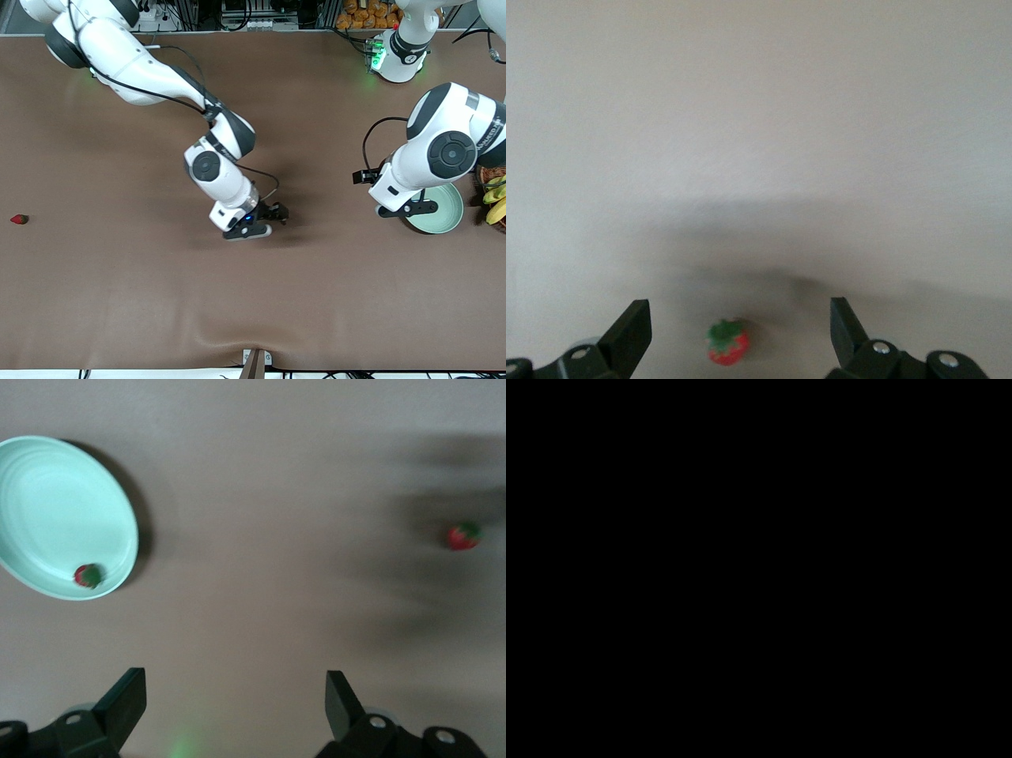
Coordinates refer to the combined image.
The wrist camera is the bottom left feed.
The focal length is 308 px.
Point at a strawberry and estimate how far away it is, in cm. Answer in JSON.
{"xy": [464, 536], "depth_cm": 33.7}
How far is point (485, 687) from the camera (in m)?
0.447
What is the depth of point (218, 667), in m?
0.465
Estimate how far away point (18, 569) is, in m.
0.393
